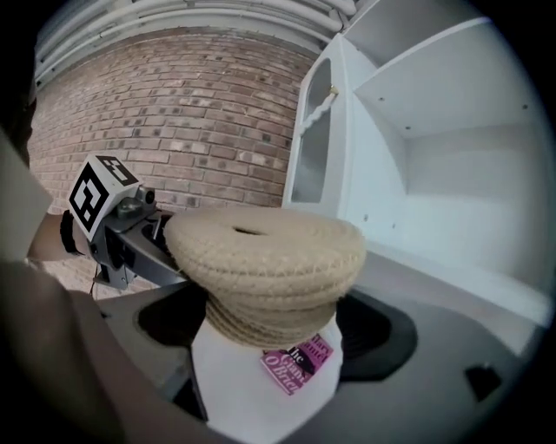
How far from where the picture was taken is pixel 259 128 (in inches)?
20.99

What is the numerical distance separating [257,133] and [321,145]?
0.380m

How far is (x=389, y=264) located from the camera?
28.3 centimetres

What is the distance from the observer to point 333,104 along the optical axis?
8.93 inches

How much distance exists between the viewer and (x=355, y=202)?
21.1cm

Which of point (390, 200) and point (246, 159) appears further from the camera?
point (246, 159)

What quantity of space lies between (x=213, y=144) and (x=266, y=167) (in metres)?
0.257

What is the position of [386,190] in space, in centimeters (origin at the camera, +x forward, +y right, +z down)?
(23.5, 24.8, -6.9)

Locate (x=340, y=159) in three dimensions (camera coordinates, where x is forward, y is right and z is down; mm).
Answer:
(206, 119, -111)

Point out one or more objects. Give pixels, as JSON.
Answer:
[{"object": "pink book", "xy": [300, 363]}, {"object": "holder", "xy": [264, 260]}]

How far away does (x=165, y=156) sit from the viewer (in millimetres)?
440

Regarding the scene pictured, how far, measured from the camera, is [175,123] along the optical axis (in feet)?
1.387

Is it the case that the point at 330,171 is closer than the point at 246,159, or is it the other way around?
the point at 330,171

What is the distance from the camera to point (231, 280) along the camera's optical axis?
0.207ft

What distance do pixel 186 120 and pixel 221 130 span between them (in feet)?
0.587

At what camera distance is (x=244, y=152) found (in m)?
0.535

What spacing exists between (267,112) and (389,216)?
0.661 meters

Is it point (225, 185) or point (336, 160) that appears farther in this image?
point (225, 185)
